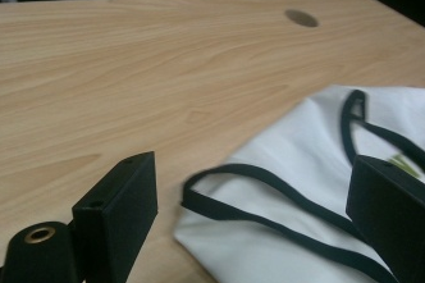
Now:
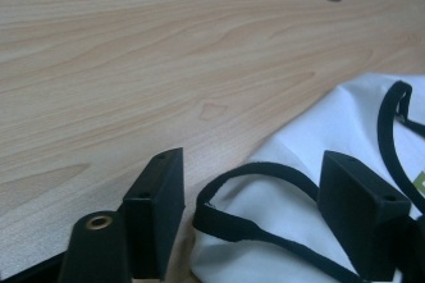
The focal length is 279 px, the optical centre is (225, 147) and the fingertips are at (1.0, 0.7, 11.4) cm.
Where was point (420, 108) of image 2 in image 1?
[381, 113]
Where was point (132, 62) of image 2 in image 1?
[135, 82]
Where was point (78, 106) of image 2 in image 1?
[93, 115]
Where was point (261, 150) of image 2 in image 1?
[237, 151]
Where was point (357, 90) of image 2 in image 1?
[323, 100]
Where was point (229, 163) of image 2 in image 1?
[211, 155]
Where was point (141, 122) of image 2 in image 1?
[141, 125]
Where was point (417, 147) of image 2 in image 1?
[379, 146]
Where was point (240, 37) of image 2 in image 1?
[224, 60]
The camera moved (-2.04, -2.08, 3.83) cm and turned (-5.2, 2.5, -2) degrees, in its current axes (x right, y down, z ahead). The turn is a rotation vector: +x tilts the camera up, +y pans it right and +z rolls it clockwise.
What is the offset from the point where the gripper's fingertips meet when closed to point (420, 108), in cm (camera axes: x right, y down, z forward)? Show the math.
In image 1: (381, 113)
Lens distortion: small
With the camera's turn undone = (381, 113) rotated by (5.2, -2.5, 2) degrees = (369, 93)
Shift in x = 369 - 420 = -51 px
Pixels from centre = 369 - 225 = 144 px
Depth = (focal length · move right - pixels from centre · move ahead) / shift = (279 · (-2.04) - 144 · 3.83) / (-51) = (-569.16 - 551.52) / (-51) = -1120.68 / (-51) = 22.0 cm
Right of the camera ≈ 15.6 cm
Down from the camera ≈ -3.1 cm
From the fingertips = (right, down, depth) - fingertips = (15.6, -3.1, 22.0) - (1.0, 0.7, 11.4) = (14.6, -3.8, 10.6) cm
Is that point where the fingertips would close? no
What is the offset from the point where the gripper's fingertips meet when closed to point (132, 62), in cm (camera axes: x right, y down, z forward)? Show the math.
In image 1: (135, 82)
Lens distortion: small
With the camera's turn undone = (135, 82) rotated by (5.2, -2.5, 2) degrees = (122, 50)
Shift in y = 50 - 62 = -12 px
Pixels from centre = 50 - 147 = -97 px
Depth = (focal length · move down - pixels from centre · move ahead) / shift = (279 · (-2.08) - (-97) · 3.83) / (-12) = (-580.32 - (-371.51)) / (-12) = -208.81 / (-12) = 17.4 cm
Right of the camera = (x - centre x) · depth / focal length = (132 - 225) · 17.4 / 279 = -5.8 cm
Down from the camera = (y - centre y) · depth / focal length = (62 - 147) · 17.4 / 279 = -5.3 cm
From the fingertips = (right, down, depth) - fingertips = (-5.8, -5.3, 17.4) - (1.0, 0.7, 11.4) = (-6.8, -6.0, 6.0) cm
Is that point where the fingertips would close? no
